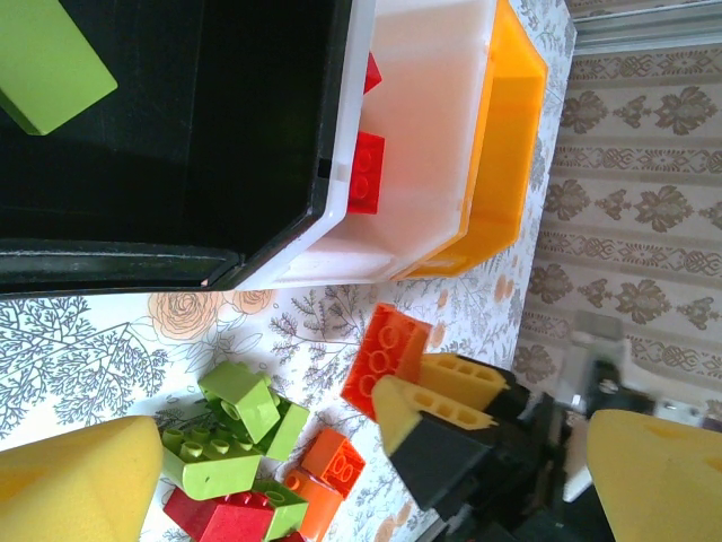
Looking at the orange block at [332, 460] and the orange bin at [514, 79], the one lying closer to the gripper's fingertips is the orange block.
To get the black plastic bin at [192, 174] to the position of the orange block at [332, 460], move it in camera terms 5.4 centimeters right, 17.4 centimeters down and 10.8 centimeters forward.
